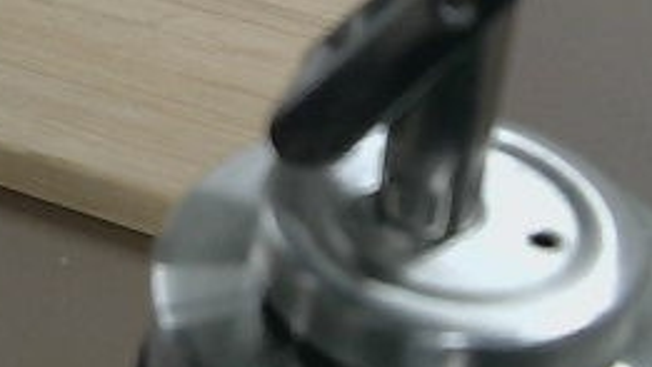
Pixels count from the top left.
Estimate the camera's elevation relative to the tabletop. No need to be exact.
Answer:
24 cm
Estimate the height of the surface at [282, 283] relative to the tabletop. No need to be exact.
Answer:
17 cm
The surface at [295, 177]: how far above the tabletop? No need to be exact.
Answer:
18 cm
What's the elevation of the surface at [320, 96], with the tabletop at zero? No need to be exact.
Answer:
19 cm
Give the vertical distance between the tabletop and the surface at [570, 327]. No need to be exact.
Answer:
17 cm
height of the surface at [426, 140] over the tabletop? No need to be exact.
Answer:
18 cm
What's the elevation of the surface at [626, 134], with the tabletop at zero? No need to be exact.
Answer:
0 cm
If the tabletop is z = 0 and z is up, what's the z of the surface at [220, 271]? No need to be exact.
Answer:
17 cm
